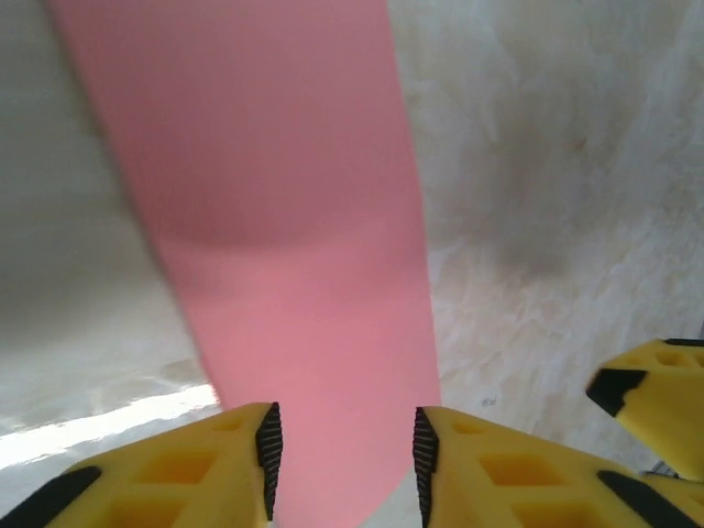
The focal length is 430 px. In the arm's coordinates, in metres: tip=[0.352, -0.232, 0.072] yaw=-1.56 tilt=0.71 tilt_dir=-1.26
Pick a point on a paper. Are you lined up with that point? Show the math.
Paper: at (297, 220)
Where the gripper would land if lowered vertically: (234, 340)
Error right in the picture ≈ 0.024 m
Error up in the picture ≈ 0.036 m
Picture right, in the arm's axes = (cos(yaw), sin(yaw)) = (cos(-1.56), sin(-1.56)) = (0.011, -1.000)
Picture up, in the arm's axes = (-sin(yaw), cos(yaw)) = (1.000, 0.011)
Move = error right × picture right + error up × picture up = 0.024 × (0.011, -1.000) + 0.036 × (1.000, 0.011) = (0.036, -0.024) m
New position = tip + move = (0.352, -0.232) + (0.036, -0.024) = (0.388, -0.256) m
Distance to move = √(0.036² + (-0.024)²) = 0.043 m
Lined up (within 0.02 m)? 0.043 ≥ 0.02, so no
